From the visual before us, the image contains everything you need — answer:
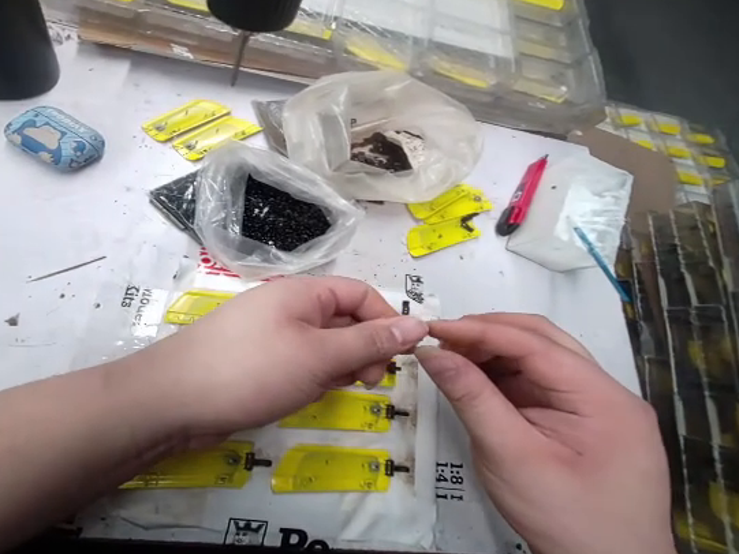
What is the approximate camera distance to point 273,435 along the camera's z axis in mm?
284

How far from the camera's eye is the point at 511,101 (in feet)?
1.48

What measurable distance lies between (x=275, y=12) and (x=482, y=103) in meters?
0.36

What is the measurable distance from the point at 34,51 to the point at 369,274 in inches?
13.01

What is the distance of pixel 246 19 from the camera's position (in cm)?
13.1

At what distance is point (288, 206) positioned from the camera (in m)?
0.33

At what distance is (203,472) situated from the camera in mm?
257

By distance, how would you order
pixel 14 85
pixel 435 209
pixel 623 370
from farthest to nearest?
pixel 623 370, pixel 435 209, pixel 14 85

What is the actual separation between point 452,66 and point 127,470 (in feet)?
1.55

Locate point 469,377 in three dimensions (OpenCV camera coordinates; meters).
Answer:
(0.045, 0.063, 0.239)

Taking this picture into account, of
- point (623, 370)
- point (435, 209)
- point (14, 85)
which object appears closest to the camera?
point (14, 85)

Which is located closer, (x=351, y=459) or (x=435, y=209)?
(x=351, y=459)

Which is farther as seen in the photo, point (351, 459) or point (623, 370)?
point (623, 370)

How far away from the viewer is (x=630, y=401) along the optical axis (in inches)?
8.96

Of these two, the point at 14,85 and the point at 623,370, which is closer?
the point at 14,85

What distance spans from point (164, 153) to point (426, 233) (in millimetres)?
233

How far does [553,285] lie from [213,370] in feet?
1.12

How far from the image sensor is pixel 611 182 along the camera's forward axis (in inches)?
17.60

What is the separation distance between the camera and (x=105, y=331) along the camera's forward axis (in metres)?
0.25

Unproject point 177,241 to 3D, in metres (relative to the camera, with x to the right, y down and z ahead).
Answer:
(-0.136, -0.032, 0.284)

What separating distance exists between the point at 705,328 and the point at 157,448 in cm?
50.3

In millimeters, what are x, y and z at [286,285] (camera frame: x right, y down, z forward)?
(-41, 6, 211)

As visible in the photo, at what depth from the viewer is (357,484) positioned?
0.30 metres
